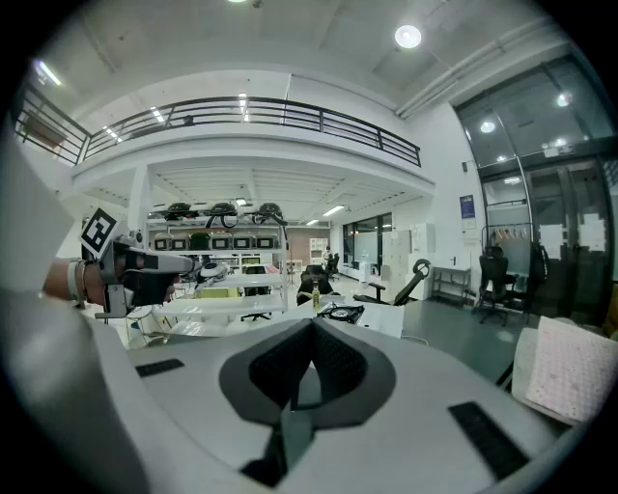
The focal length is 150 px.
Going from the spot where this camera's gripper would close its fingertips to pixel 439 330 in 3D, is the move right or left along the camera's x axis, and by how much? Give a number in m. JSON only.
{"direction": "right", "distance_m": 1.777}

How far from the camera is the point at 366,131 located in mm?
2351

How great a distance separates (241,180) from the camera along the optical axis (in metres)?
2.79

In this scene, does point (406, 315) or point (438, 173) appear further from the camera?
point (438, 173)

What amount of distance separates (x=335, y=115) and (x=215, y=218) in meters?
2.70

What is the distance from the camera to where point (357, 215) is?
5.57 meters

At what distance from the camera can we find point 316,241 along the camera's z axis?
6.08 m

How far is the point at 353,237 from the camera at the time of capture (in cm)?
603.5

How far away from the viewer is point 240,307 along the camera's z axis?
1.83m

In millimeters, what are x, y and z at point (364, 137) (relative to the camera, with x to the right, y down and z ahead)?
(997, -2160, 2349)

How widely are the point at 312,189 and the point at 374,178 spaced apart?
1.65 meters

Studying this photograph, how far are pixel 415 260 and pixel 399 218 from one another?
1.45 m

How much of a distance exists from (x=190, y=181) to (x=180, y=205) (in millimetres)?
1463

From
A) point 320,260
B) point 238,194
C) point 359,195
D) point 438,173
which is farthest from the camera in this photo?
point 320,260

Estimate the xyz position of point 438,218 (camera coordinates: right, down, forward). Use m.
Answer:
(2.799, -0.667, 2.627)

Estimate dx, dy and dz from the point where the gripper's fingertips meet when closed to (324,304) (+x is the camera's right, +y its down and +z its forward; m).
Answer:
(0.094, 0.362, 0.931)

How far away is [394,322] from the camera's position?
0.71 metres

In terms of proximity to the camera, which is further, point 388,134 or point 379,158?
point 388,134

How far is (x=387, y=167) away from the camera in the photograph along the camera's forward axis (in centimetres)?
225.4

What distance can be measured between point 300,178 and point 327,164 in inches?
43.79

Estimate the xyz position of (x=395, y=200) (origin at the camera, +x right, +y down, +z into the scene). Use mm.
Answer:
(2358, -1386, 3755)

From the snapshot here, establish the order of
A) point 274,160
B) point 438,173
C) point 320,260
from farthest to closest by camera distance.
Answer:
point 320,260
point 438,173
point 274,160

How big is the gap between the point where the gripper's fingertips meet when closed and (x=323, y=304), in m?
1.00

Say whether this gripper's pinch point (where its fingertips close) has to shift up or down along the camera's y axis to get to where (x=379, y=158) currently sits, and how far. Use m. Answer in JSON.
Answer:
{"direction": "up", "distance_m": 1.553}

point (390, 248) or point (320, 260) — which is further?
point (320, 260)

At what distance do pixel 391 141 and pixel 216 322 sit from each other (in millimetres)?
5108

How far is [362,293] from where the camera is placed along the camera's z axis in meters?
3.99
